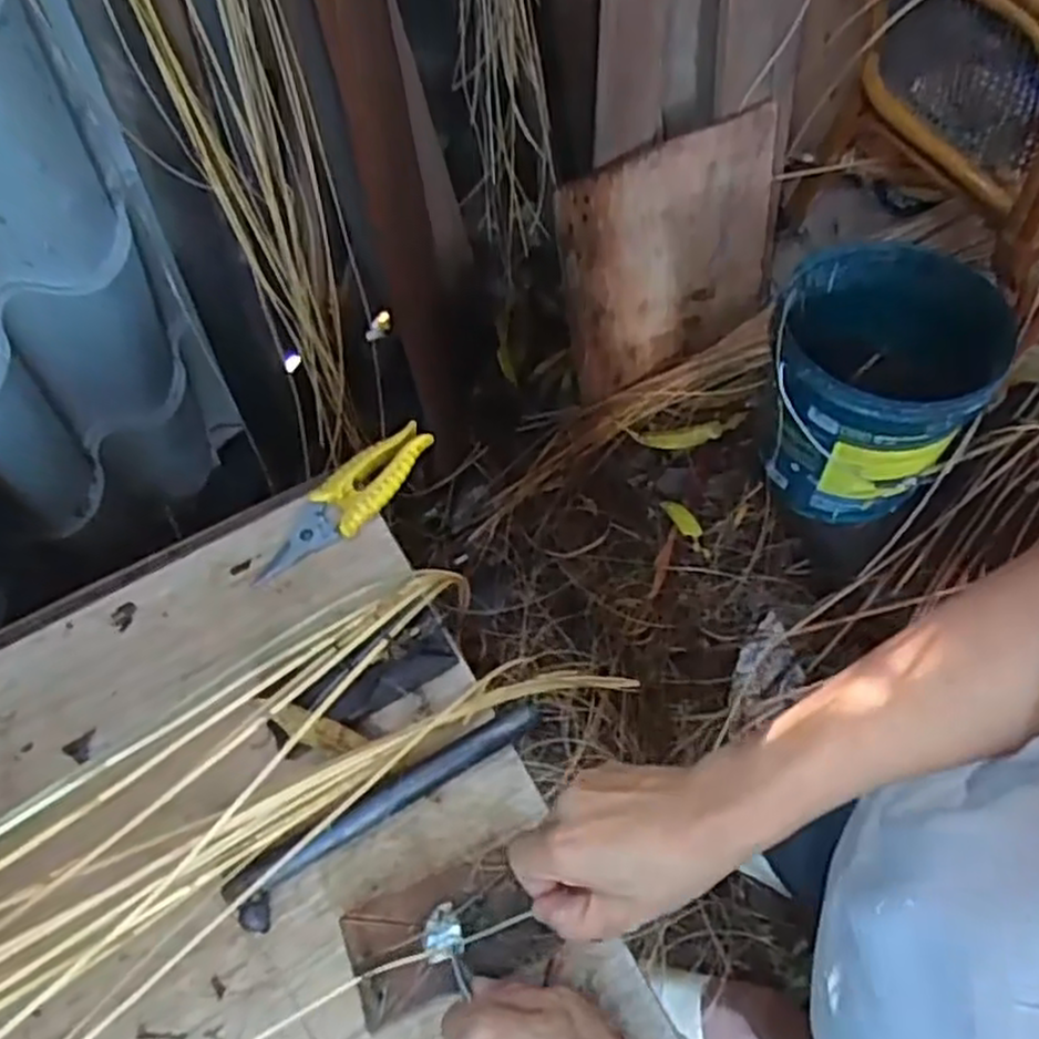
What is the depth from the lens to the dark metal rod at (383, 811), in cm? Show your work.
Opposite edges: (239, 924), (529, 704)
Actual span across the view ≈ 22.8 cm
Span in the image = sqrt((529 - 239)^2 + (924 - 704)^2) = 364 px
Focal length ≈ 820 px
Distance = focal length * actual span / span in the image = 820 * 22.8 / 364 = 51.4 cm
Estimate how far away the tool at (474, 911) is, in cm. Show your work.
Opposite edges: (352, 972), (529, 898)
Actual span across the view ≈ 11.1 cm
Span in the image = sqrt((529 - 352)^2 + (972 - 898)^2) = 192 px
Distance = focal length * actual span / span in the image = 820 * 11.1 / 192 = 47.4 cm
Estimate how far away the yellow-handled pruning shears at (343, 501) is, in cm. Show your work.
Opposite edges: (256, 583), (424, 433)
Actual span across the view ≈ 17.1 cm
Span in the image = sqrt((424 - 256)^2 + (583 - 433)^2) = 225 px
Distance = focal length * actual span / span in the image = 820 * 17.1 / 225 = 62.3 cm
